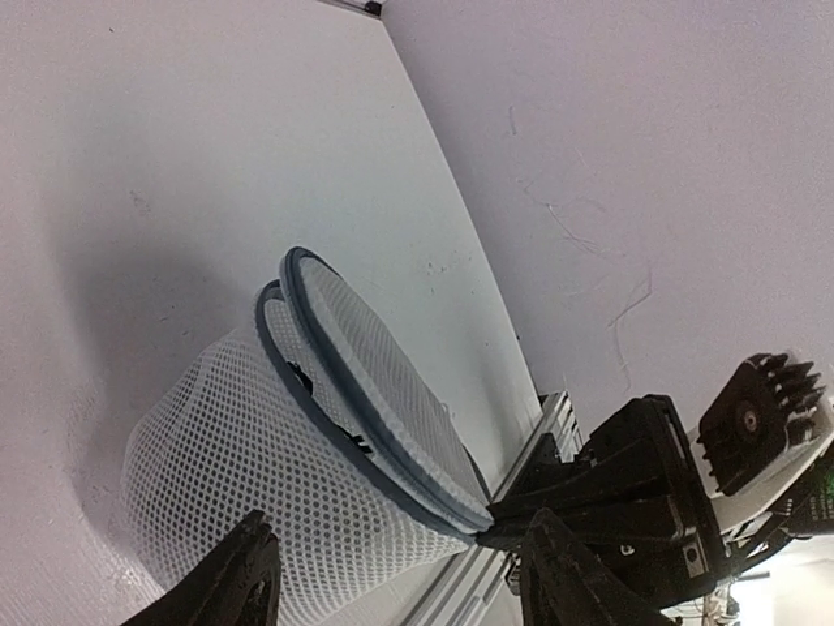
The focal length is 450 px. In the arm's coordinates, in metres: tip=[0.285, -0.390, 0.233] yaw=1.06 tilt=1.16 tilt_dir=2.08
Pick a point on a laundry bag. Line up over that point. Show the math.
Laundry bag: pixel (352, 463)
Spot straight below the gripper: (220, 514)
Gap right in the image ≈ 0.014 m
Gap up in the image ≈ 0.020 m
Image right, in the arm's axes = (cos(yaw), sin(yaw)) = (cos(1.06), sin(1.06)) = (0.489, 0.872)
Image up, in the arm's axes = (-sin(yaw), cos(yaw)) = (-0.872, 0.489)
Move = gap right * image right + gap up * image up = 0.014 * (0.489, 0.872) + 0.020 * (-0.872, 0.489) = (-0.011, 0.022) m
New position = tip + move = (0.285, -0.390) + (-0.011, 0.022) = (0.274, -0.368) m
Distance to move = sqrt((-0.011)^2 + 0.022^2) = 0.025 m
Already lined up (within 0.02 m)? 0.025 >= 0.02, so no
